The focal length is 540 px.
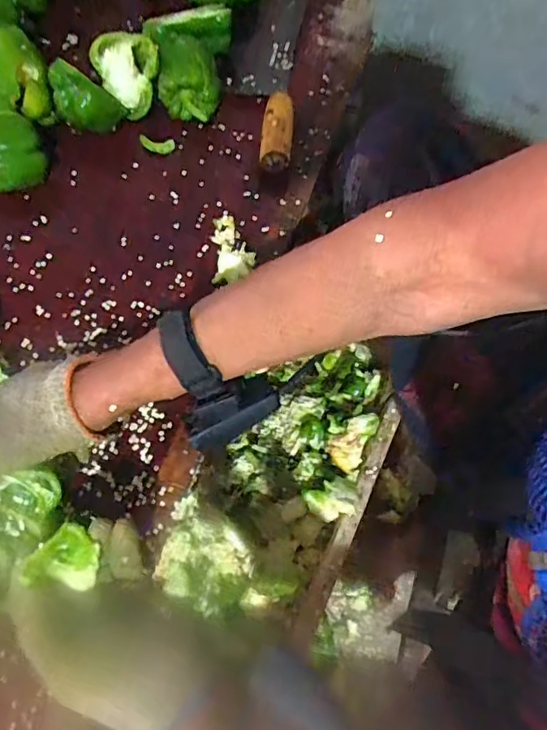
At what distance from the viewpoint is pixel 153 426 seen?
45.5 cm

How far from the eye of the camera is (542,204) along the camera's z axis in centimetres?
25.1

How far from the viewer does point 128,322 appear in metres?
0.490

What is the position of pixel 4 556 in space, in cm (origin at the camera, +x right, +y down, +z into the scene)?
(-20.2, 14.4, 39.2)

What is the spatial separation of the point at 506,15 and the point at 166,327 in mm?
603

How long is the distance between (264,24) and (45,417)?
1.585 ft

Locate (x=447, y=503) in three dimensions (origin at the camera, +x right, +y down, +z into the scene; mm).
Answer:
(243, 194, 747)

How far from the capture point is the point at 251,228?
0.533 m

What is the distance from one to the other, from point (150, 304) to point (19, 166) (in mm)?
172

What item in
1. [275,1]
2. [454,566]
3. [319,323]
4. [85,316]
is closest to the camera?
[319,323]

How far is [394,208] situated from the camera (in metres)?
0.301

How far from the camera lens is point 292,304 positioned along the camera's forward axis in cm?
31.7

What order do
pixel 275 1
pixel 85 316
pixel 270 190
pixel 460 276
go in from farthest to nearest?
pixel 275 1 > pixel 270 190 > pixel 85 316 > pixel 460 276

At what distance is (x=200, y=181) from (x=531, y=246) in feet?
1.221

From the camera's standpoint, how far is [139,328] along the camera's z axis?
48.9 cm

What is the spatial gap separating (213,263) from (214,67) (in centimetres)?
20.0

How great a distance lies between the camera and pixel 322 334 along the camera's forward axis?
32.7 centimetres

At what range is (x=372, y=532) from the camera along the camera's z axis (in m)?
0.755

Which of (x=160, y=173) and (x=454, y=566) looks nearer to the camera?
(x=160, y=173)

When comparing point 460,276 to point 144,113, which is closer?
point 460,276

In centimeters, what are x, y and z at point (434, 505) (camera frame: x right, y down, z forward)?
(22.5, 19.8, 75.0)

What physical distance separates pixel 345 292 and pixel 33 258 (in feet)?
1.099

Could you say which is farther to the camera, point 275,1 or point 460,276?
point 275,1
